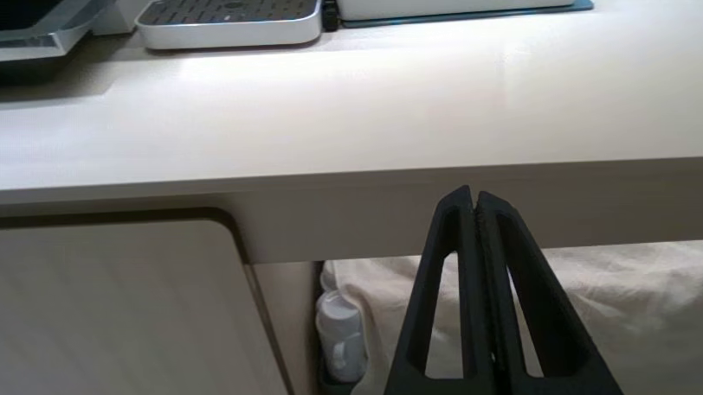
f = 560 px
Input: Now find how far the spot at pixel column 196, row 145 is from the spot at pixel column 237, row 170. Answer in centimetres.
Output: 5.5 cm or so.
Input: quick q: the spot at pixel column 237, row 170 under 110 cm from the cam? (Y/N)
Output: Y
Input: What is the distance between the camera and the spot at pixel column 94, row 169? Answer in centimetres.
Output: 47.4 cm from the camera.
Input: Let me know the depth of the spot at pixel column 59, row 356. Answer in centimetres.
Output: Roughly 60.0 cm.
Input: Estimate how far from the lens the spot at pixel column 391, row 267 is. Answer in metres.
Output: Looks like 0.763 m.
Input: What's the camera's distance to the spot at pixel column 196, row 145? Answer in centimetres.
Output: It's roughly 48.9 cm from the lens.
